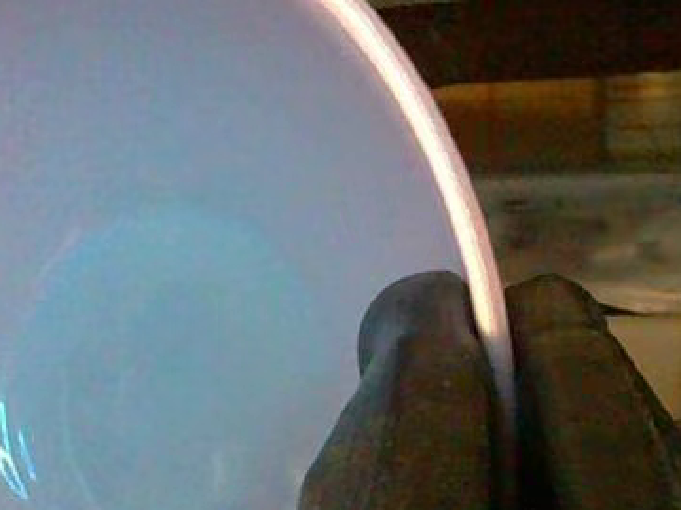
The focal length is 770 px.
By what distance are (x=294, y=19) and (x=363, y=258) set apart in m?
0.035

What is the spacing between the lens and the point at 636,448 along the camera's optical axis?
2.47 inches

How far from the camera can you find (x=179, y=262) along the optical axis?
133 mm

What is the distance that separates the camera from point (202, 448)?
13.2 cm

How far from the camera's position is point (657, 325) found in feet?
3.070

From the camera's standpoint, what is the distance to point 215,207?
12.9cm

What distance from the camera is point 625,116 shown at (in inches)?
42.83

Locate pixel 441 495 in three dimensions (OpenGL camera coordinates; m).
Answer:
(0.008, -0.019, -0.060)

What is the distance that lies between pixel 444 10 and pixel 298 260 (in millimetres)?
512

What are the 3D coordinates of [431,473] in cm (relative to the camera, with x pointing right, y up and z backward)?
(0.7, -1.8, -6.1)

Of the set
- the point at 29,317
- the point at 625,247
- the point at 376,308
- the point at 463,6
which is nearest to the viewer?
the point at 376,308

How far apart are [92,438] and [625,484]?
105 millimetres

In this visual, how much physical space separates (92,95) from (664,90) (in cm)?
106.9

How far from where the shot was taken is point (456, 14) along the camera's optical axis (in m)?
0.590

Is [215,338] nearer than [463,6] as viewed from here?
Yes

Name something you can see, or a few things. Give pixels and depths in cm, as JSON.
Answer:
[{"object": "bowl", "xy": [116, 292], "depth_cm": 13.8}]

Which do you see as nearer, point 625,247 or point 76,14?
point 76,14

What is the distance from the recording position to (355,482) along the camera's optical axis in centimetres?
6.2
